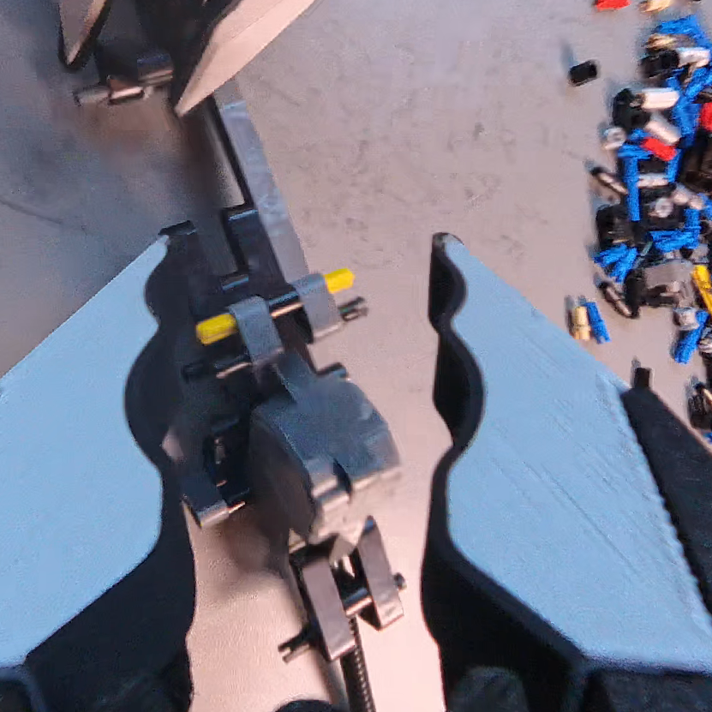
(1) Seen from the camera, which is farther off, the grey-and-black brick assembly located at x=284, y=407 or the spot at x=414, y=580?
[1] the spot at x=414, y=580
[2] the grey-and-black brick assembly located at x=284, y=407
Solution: 1
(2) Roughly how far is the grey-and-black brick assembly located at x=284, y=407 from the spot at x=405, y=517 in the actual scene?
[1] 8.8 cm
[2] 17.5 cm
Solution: 1
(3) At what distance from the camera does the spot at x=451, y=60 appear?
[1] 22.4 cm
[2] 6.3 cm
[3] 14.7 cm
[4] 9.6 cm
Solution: 1
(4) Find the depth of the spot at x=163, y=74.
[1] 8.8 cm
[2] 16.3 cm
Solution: 2
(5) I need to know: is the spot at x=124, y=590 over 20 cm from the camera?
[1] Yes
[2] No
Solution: 2
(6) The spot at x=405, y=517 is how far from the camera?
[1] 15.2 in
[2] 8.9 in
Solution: 2
